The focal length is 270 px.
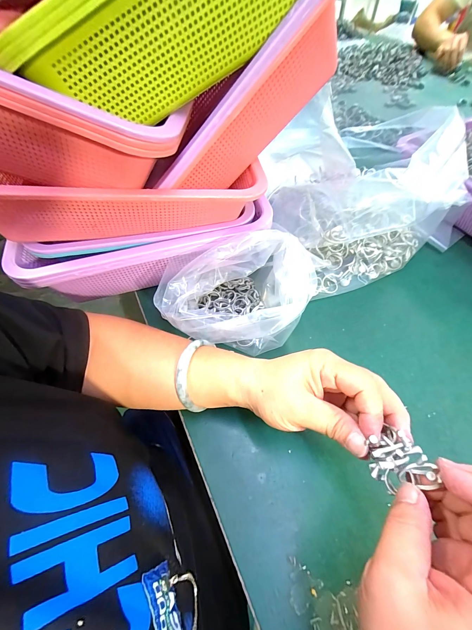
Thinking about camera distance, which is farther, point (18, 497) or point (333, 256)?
point (333, 256)

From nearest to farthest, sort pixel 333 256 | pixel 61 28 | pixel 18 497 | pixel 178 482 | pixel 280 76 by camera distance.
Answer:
pixel 18 497 < pixel 61 28 < pixel 280 76 < pixel 178 482 < pixel 333 256

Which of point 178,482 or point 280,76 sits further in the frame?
point 178,482

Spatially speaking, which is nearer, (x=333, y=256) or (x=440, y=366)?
(x=440, y=366)

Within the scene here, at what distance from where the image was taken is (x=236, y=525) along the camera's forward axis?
8.84 inches

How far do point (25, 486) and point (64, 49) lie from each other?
258 millimetres

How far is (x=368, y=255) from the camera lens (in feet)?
1.231

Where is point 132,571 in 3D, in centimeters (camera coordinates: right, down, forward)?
(-5.7, 14.1, 14.8)

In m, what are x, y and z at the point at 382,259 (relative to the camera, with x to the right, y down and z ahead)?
(0.206, -0.078, 0.380)

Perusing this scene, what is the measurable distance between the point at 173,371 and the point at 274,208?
0.341m

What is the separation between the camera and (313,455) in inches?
10.09

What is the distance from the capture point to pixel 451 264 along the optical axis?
1.298 ft

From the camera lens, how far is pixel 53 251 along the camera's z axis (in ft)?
0.952

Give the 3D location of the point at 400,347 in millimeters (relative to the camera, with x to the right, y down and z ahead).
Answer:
(195, 39, 319)

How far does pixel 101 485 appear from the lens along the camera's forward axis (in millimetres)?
162

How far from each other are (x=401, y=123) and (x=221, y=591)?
0.643 m

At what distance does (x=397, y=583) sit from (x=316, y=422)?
8.5cm

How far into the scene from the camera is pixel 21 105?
6.73 inches

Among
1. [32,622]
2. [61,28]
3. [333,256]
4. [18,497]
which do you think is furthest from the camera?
[333,256]

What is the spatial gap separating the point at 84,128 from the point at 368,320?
0.343 m

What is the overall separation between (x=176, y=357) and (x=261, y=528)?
0.524 ft

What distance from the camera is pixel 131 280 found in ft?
1.104

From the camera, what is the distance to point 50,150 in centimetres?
20.8
